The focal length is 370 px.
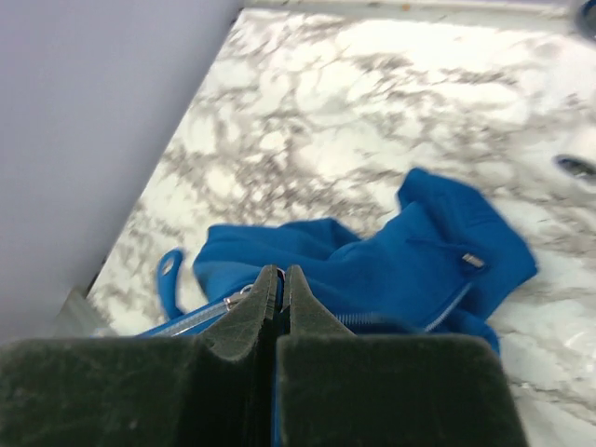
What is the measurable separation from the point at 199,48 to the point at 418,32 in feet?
1.567

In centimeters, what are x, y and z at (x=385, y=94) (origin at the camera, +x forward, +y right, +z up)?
(53.6, 12.4, 19.4)

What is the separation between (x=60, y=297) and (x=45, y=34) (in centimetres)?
50.9

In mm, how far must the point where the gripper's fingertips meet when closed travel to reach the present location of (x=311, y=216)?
393

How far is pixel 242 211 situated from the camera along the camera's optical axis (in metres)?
0.611

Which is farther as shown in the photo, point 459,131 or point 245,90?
point 245,90

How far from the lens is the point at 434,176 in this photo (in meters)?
0.430

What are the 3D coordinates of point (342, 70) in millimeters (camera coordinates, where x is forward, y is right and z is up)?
(589, 67, 252)

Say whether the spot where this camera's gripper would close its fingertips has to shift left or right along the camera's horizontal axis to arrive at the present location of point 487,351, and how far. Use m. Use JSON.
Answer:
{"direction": "right", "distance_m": 0.023}

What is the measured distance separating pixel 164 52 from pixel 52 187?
0.343 meters

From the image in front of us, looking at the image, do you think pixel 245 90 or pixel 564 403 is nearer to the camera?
pixel 564 403

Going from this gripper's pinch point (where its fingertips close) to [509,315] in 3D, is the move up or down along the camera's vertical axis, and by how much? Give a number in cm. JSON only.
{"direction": "down", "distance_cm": 7.5}

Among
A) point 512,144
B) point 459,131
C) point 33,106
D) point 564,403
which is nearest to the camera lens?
point 564,403

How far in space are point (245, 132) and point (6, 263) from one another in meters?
0.507

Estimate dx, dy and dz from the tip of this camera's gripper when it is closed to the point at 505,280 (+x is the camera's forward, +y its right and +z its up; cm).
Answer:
(21.1, 20.9, -3.5)

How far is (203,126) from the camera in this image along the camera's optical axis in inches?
28.55

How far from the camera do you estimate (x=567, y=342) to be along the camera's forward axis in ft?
1.155

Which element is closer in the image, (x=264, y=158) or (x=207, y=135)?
(x=264, y=158)

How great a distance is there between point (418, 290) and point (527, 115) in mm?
257

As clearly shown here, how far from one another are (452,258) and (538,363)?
5.17 inches

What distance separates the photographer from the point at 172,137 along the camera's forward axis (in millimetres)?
769

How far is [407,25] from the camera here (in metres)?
0.552

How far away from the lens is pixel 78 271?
2.551 ft

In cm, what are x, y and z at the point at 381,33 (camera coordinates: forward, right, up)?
(57.2, 12.7, 30.5)

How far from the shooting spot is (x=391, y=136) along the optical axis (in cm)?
51.1

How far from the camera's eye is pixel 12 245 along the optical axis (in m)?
0.666

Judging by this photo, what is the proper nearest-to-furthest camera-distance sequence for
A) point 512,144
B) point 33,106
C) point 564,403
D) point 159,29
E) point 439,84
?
1. point 564,403
2. point 512,144
3. point 439,84
4. point 33,106
5. point 159,29
